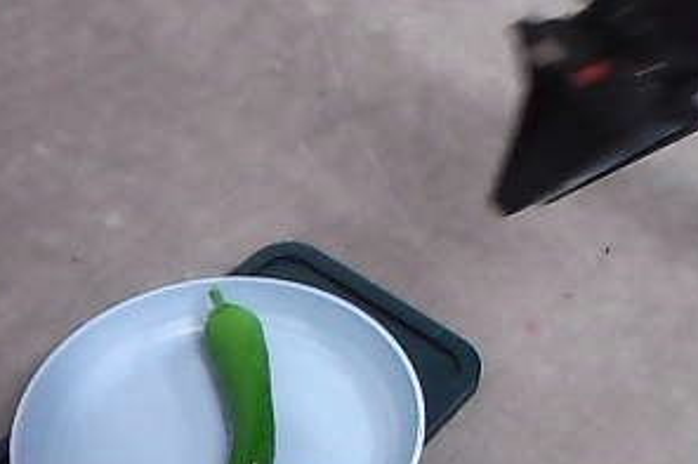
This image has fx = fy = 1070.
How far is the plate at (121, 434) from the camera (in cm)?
52.9
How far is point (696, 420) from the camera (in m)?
0.611
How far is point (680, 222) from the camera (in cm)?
72.8
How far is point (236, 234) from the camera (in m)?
0.675
